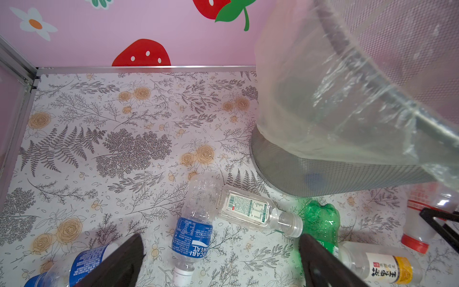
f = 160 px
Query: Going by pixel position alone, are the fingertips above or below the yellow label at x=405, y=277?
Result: Above.
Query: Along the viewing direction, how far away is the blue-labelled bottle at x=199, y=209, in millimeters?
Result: 290
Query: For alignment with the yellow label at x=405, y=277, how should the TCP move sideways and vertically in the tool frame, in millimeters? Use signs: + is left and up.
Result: (-327, -227)
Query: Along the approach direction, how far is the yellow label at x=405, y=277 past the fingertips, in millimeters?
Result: 95
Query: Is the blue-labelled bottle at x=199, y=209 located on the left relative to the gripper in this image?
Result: Yes.
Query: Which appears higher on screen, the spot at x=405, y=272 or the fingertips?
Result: The fingertips.
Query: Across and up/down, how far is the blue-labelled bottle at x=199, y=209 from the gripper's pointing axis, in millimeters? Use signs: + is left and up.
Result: (39, -131)
